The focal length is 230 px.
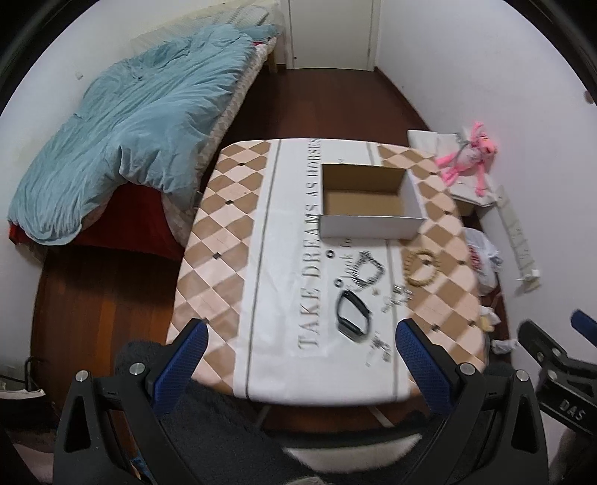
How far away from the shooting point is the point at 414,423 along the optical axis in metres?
0.30

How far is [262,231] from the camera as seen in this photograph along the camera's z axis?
16.45 inches

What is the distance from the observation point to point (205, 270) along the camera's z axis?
387 mm

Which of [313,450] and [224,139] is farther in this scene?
[224,139]

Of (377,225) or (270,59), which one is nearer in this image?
(377,225)

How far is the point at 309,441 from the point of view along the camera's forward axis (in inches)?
11.12

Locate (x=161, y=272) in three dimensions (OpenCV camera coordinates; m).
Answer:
(-0.617, 0.085, 0.881)

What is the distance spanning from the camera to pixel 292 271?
381 mm

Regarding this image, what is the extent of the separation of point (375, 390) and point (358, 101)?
72.71 inches

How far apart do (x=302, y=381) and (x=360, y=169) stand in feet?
1.25

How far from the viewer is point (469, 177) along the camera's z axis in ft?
2.61

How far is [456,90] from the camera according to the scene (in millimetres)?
761

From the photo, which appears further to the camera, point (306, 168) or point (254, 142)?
point (254, 142)

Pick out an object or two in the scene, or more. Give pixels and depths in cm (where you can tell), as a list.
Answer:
- checkered tablecloth (231, 239): 41.4 cm
- wooden bead bracelet (421, 268)
- black band (352, 315)
- empty white cardboard box (367, 202): 43.9 cm
- blue duvet (131, 130): 37.1 cm
- silver chain bracelet (367, 271)

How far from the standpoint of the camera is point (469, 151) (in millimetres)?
713

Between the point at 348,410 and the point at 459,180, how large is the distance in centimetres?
102.1

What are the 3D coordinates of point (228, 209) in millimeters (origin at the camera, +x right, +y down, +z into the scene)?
(-146, -91, 445)

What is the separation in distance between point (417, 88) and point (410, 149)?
121.3 cm
